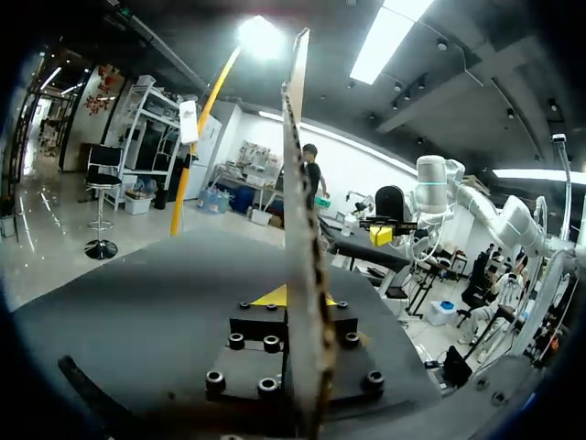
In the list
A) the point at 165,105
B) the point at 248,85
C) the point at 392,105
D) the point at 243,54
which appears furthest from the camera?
the point at 248,85

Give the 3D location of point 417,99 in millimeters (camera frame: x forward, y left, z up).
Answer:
(2204, -1944, 1836)

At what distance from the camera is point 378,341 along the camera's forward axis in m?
0.319

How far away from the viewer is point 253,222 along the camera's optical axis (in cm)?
407.6

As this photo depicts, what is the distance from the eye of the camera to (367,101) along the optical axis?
3426 millimetres

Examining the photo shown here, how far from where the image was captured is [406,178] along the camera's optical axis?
4905 mm

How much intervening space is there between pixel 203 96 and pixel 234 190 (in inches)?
105.54

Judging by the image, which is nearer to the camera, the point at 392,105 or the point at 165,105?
the point at 165,105

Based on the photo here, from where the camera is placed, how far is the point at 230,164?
4.563 metres

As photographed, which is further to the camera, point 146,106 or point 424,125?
point 424,125

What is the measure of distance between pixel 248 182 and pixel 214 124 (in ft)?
5.304

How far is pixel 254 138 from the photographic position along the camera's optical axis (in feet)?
15.837

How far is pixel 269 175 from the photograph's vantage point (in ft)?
15.960

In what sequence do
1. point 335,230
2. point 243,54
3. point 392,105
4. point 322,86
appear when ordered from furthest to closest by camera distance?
point 322,86
point 392,105
point 243,54
point 335,230

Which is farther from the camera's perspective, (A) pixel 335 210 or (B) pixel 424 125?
(A) pixel 335 210

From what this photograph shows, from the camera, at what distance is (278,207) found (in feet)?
14.930

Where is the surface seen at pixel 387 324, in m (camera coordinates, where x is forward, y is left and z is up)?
(0.391, -0.236, -0.278)

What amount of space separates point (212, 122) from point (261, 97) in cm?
157.3

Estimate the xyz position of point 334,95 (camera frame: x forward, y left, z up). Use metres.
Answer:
(3.675, -0.897, 2.668)

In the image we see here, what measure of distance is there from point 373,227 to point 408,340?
30.3cm

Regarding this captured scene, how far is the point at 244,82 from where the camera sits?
3.833 meters

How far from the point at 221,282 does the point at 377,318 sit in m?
0.394

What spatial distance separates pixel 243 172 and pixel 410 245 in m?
4.085
